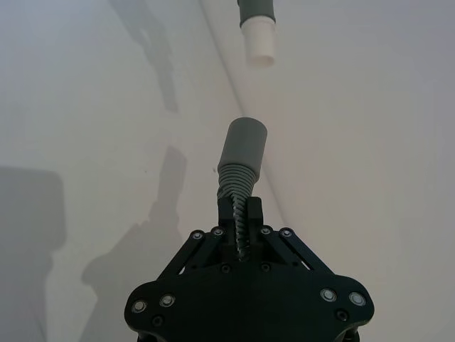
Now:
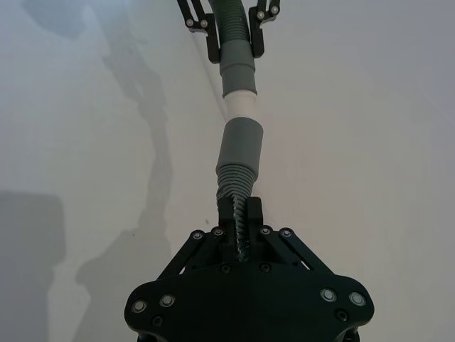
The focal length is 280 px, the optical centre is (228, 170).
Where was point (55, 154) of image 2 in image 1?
[66, 89]
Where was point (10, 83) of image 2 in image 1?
[15, 12]
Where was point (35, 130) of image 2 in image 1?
[45, 64]
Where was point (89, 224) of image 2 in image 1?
[102, 159]
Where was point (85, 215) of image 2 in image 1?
[98, 151]
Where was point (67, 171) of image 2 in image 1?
[79, 106]
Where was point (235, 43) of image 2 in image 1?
out of view
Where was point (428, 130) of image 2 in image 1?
[435, 87]
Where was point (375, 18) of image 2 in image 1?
out of view
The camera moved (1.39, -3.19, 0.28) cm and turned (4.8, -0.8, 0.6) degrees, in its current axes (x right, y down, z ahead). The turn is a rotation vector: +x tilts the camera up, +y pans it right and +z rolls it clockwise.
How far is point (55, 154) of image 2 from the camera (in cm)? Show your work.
In image 1: (66, 89)
Lens distortion: small
With the camera's turn undone = (66, 89) rotated by (-4.8, 0.8, -0.6) degrees = (74, 116)
Shift in y = 116 - 154 = -38 px
Pixels from centre = 116 - 170 = -54 px
Depth = (focal length * move down - pixels from centre * move ahead) / shift = (280 * (-3.19) - (-54) * 0.28) / (-38) = (-893.2 - (-15.12)) / (-38) = -878.08 / (-38) = 23.1 cm
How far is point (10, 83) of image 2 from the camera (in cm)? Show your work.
In image 1: (15, 12)
Lens distortion: small
With the camera's turn undone = (15, 12) rotated by (-4.8, 0.8, -0.6) degrees = (28, 45)
Shift in y = 45 - 83 = -38 px
Pixels from centre = 45 - 170 = -125 px
Depth = (focal length * move down - pixels from centre * move ahead) / shift = (280 * (-3.19) - (-125) * 0.28) / (-38) = (-893.2 - (-35)) / (-38) = -858.2 / (-38) = 22.6 cm
